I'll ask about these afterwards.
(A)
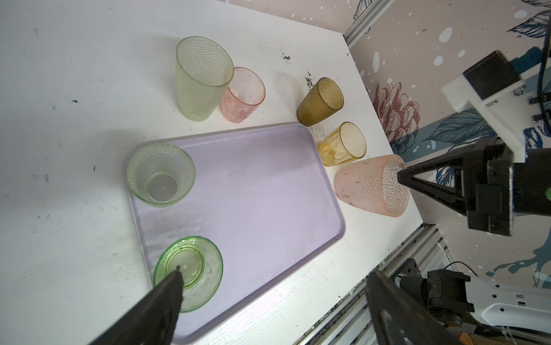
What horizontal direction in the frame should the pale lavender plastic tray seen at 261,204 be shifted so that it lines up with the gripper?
right
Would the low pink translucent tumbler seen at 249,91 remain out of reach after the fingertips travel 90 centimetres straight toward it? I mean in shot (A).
no
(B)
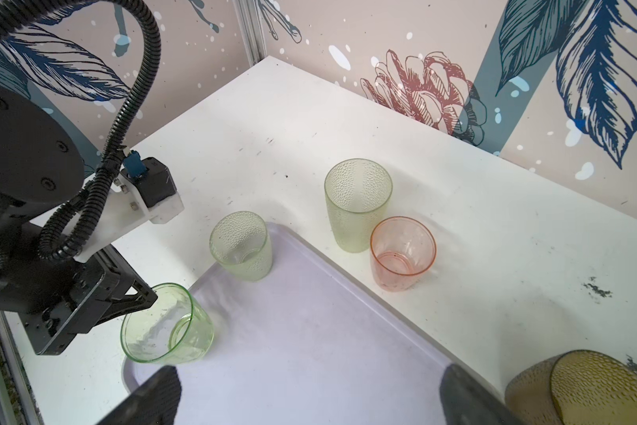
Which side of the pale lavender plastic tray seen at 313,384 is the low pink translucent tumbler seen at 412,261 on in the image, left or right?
right
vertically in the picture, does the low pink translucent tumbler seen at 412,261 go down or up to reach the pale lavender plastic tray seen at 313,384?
down
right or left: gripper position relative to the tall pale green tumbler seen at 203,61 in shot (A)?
right
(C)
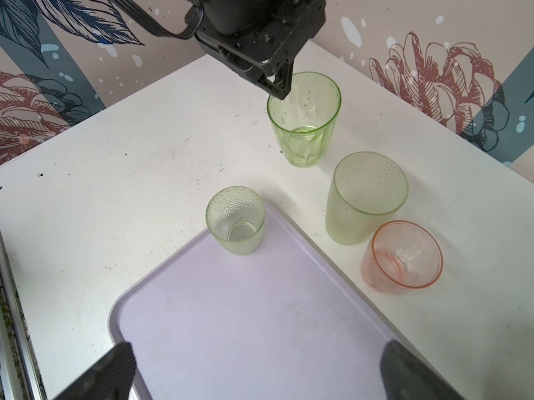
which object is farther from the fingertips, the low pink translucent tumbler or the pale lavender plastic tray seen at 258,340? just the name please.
the low pink translucent tumbler
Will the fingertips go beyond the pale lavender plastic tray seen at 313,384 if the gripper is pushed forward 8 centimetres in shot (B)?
no
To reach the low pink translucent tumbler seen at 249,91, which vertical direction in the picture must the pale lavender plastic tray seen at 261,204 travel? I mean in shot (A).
up
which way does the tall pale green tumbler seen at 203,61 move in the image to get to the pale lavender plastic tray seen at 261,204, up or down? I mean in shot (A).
down
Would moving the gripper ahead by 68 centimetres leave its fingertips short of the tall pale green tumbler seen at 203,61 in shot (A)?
no
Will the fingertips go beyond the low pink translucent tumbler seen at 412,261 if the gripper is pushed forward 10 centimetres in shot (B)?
no
